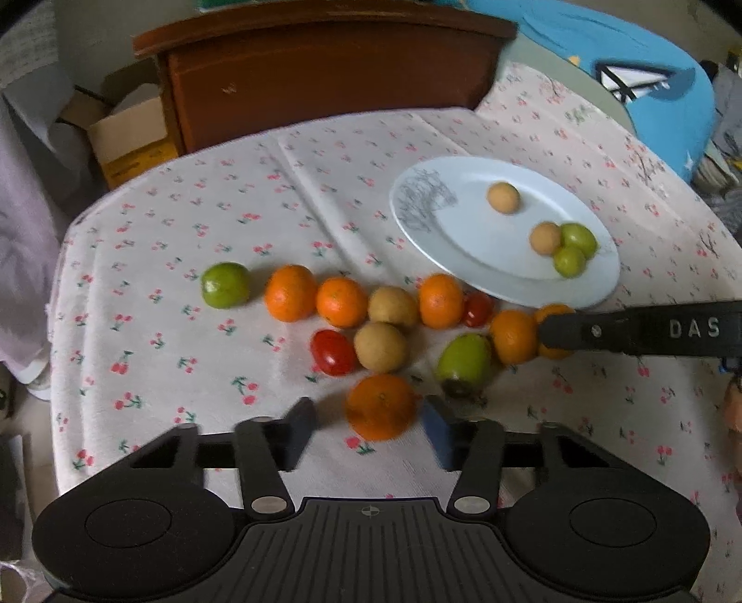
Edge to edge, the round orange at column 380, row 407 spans 3.2cm.
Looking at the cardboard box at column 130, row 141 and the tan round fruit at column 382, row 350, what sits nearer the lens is the tan round fruit.
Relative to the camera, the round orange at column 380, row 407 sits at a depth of 14.7cm.
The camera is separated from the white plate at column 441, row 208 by 26.9cm.
